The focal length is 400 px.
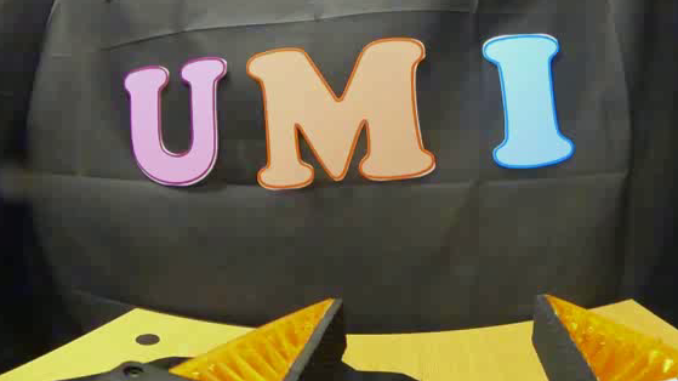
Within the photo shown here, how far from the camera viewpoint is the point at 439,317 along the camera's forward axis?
73.9cm

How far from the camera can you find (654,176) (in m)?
0.657

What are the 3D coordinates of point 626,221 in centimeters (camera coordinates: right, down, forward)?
(58.1, 8.6, 66.7)

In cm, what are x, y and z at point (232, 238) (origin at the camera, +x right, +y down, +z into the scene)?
(-22.3, 11.2, 80.1)

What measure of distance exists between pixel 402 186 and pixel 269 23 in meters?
0.472

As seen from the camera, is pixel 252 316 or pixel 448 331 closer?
pixel 448 331

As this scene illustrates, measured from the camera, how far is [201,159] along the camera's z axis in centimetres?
81.1

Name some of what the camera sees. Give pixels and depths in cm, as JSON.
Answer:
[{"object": "table", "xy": [453, 358], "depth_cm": 58.9}]

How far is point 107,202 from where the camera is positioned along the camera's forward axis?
85.7cm

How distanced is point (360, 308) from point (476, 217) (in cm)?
30.5

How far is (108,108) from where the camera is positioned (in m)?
0.861

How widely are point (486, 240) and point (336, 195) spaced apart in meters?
0.302

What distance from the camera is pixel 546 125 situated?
69.1 cm

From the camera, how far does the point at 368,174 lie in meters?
0.749

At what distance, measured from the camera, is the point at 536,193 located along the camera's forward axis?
2.285ft

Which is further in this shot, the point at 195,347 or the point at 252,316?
the point at 252,316

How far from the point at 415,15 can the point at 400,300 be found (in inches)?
25.34
